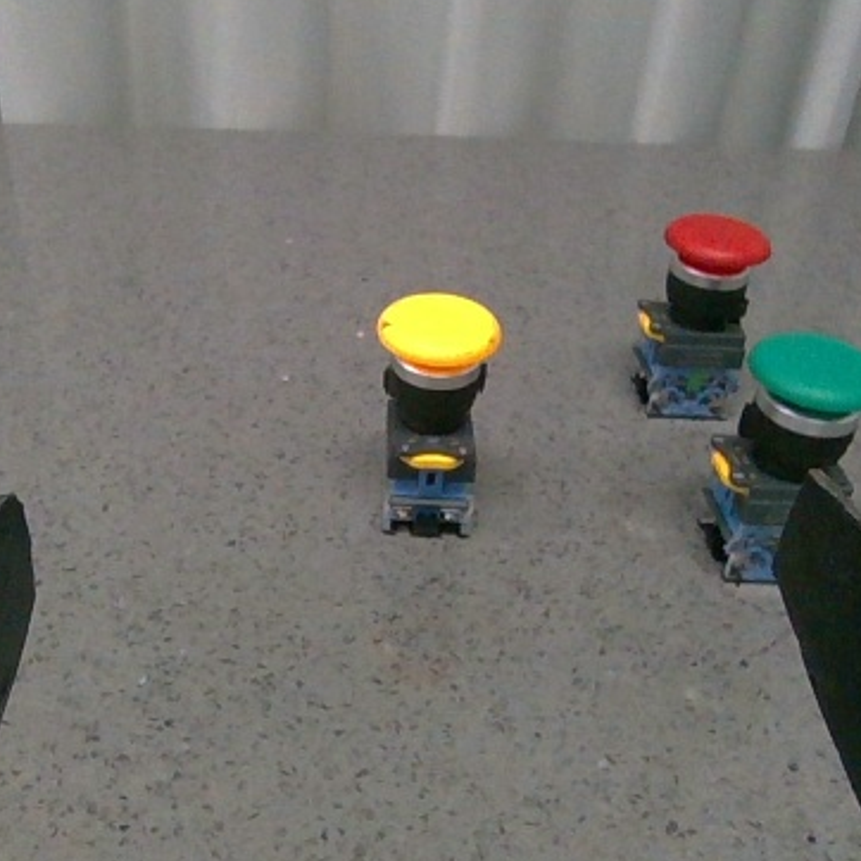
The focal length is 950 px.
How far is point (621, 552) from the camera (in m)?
0.315
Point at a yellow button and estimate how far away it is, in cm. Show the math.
Position in the image: (429, 329)
Edge pixels: (379, 332), (500, 332)
Span in the image = 500 - 379 = 121 px
True span: about 3.7 cm
Depth = focal length * true span / span in the image = 950 * 3.7 / 121 = 29.0 cm
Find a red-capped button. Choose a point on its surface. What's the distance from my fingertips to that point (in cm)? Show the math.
Where the fingertips would meet: pixel (400, 490), depth: about 10.2 cm
Red-capped button: pixel (724, 246), depth: about 34.8 cm
Forward = object depth - fingertip depth = 34.8 - 10.2 = 24.6 cm
Right of the fingertips: about 14.5 cm
Down from the fingertips: about -4.5 cm
Distance = sqrt(forward^2 + right^2 + down^2) = sqrt(24.6^2 + 14.5^2 + (-4.5)^2) = 28.9 cm
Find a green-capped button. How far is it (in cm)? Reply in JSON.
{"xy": [814, 374], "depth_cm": 27.2}
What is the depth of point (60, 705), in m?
0.259
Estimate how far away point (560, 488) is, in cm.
34.3
